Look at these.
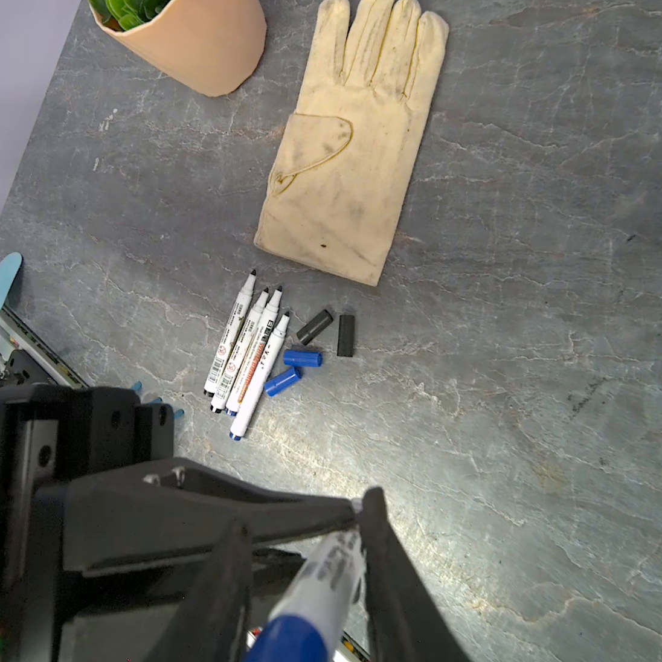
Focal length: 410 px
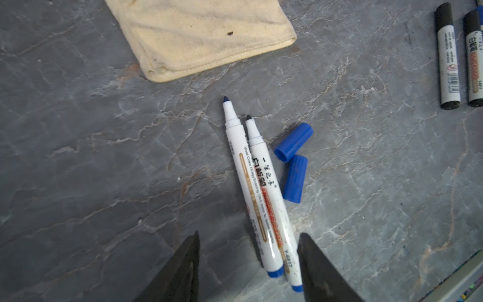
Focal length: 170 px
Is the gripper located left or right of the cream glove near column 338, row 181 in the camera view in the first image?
Left.
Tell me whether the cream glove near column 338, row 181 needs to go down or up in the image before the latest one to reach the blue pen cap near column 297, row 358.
Down.
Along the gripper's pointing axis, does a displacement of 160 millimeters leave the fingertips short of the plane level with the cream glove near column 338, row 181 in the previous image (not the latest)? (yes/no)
Yes.
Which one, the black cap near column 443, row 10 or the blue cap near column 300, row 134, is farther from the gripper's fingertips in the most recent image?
The black cap.
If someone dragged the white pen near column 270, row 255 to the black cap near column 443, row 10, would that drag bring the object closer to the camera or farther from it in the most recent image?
Farther.
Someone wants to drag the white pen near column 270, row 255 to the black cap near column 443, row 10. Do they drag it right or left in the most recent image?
Right.
